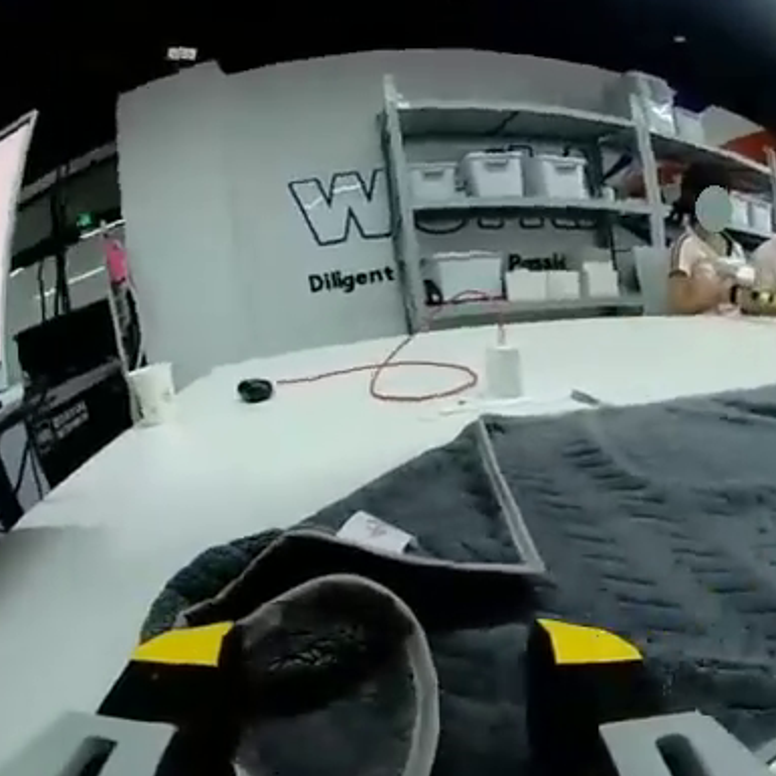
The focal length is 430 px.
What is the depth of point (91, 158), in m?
2.057
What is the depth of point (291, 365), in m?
0.829
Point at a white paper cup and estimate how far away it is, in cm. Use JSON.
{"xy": [152, 381], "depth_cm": 54.3}
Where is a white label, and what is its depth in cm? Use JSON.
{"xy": [365, 531], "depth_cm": 18.8}
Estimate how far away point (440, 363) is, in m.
0.664
